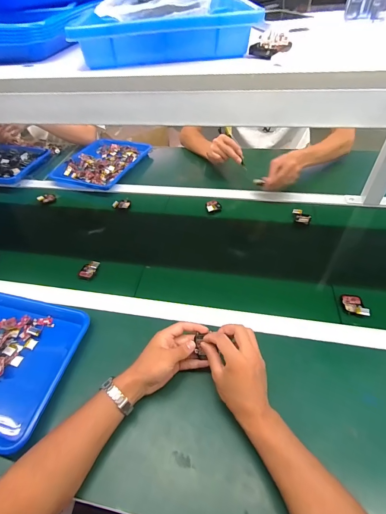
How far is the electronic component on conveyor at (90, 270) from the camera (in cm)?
69.8
